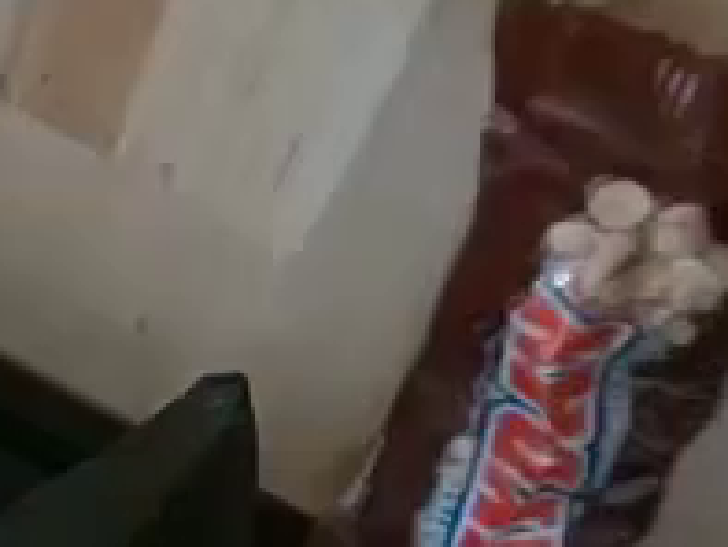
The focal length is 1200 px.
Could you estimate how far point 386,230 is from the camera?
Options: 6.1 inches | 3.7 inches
6.1 inches
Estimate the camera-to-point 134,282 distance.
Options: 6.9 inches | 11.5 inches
6.9 inches
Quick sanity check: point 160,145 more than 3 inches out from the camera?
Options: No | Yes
Yes
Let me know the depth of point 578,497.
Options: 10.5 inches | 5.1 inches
5.1 inches
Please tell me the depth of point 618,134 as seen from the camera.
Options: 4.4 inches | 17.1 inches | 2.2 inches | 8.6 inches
4.4 inches
